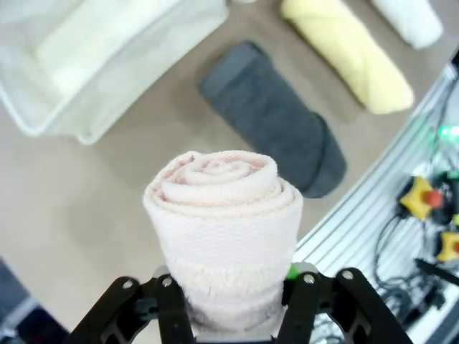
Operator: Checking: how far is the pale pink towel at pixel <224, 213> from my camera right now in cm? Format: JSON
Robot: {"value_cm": 9.1}
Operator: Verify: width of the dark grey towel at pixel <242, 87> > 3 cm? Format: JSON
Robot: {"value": true}
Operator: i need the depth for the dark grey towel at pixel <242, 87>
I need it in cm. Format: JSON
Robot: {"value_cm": 28.0}
